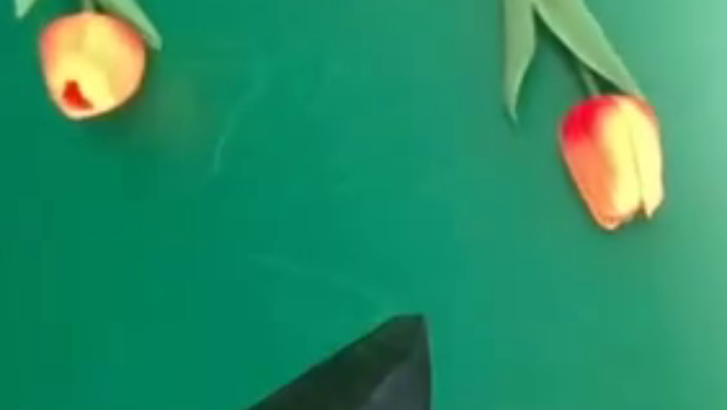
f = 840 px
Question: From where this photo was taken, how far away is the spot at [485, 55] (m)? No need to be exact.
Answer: It's 0.33m away.

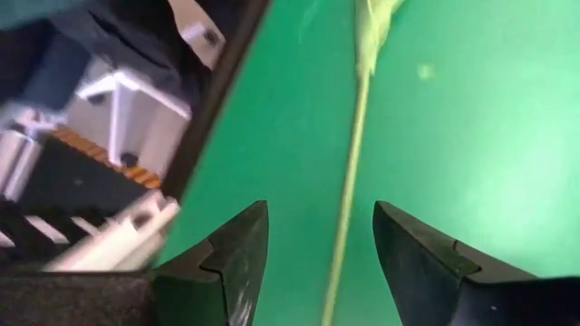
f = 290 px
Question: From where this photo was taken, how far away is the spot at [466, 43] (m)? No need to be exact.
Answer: It's 0.12m away.

